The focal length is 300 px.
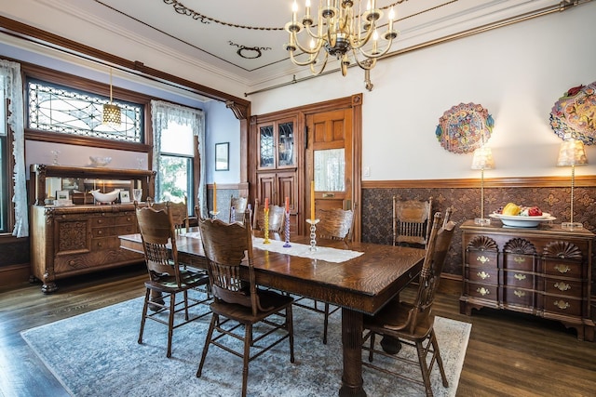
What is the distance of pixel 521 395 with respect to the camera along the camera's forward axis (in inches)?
66.7

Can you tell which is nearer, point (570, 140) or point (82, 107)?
point (570, 140)

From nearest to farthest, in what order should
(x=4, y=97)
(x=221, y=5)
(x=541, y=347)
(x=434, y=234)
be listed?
(x=434, y=234), (x=541, y=347), (x=221, y=5), (x=4, y=97)

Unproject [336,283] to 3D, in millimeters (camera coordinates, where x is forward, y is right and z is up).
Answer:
(1420, 182, -398)

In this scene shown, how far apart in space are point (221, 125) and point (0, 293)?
12.4ft

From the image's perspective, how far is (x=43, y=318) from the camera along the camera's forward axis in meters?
2.71

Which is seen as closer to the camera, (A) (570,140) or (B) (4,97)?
(A) (570,140)

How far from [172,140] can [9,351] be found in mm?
3825

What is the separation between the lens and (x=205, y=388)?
176 centimetres

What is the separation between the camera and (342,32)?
83.4 inches

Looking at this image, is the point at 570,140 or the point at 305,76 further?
the point at 305,76

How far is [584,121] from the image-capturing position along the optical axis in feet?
8.52

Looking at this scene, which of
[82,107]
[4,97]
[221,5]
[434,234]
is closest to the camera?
[434,234]

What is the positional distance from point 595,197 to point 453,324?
163 centimetres

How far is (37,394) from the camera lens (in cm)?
172

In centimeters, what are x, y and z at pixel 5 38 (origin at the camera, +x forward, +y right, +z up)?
(342, -332, 181)

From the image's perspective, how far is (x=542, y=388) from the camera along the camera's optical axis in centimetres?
176

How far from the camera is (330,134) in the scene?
4.22m

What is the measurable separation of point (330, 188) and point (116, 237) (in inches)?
115

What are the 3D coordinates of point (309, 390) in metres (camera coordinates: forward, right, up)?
(1.73, 0.07, -1.11)

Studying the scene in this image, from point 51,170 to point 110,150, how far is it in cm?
85

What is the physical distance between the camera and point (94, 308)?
2.96 metres

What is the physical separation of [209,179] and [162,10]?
10.4 feet
